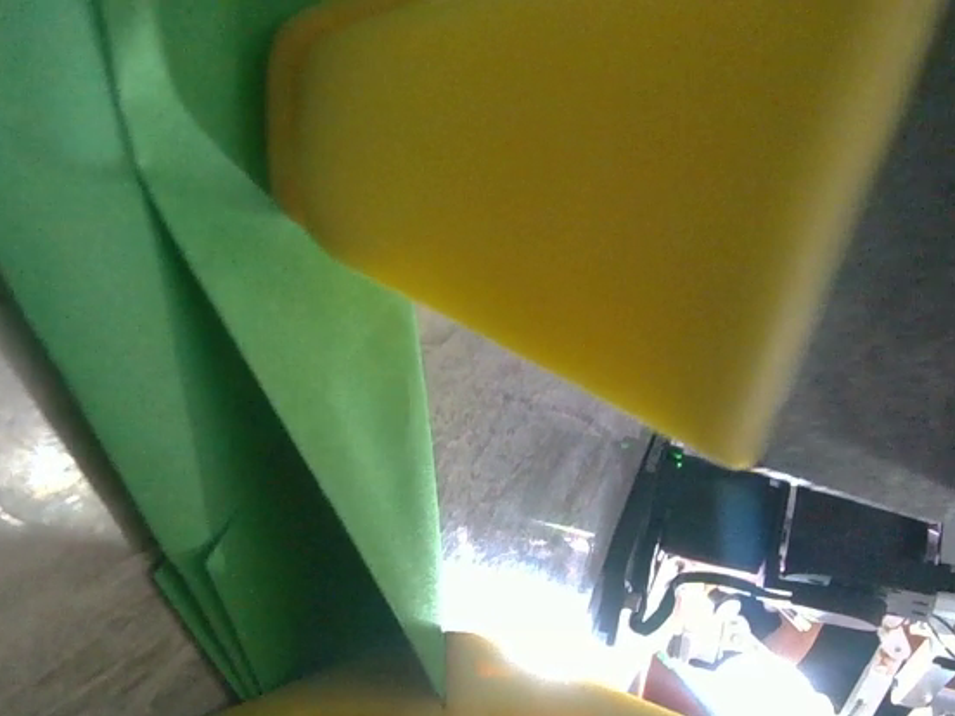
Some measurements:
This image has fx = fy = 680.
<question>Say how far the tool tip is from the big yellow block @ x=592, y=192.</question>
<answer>~7.1 centimetres.</answer>
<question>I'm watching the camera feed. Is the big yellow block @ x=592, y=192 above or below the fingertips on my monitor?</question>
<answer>Above.</answer>
